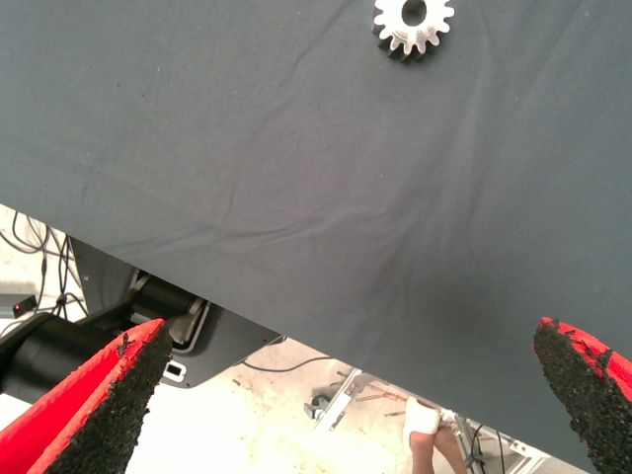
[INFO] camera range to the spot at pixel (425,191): 0.306 m
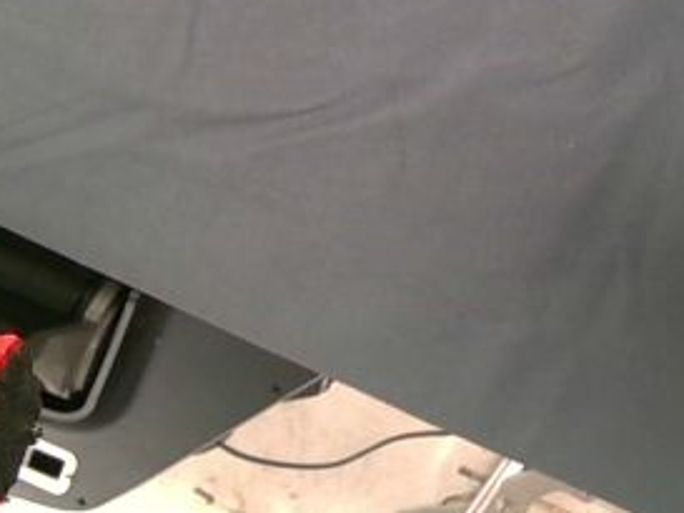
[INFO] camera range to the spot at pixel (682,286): 0.323 m
